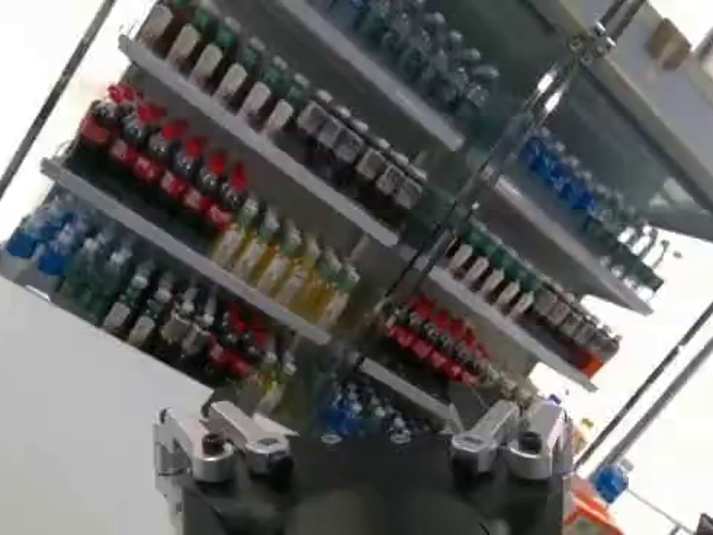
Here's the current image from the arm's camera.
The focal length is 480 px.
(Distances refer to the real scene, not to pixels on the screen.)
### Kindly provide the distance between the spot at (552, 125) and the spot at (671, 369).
175 cm

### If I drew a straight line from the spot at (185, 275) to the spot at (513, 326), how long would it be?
108 cm

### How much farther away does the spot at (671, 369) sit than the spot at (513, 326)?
105 cm

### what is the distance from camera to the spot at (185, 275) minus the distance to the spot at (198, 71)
29 cm

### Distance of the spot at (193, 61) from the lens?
121 cm

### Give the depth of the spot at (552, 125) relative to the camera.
168 cm

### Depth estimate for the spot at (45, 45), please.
159 cm

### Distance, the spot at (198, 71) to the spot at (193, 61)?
3 cm

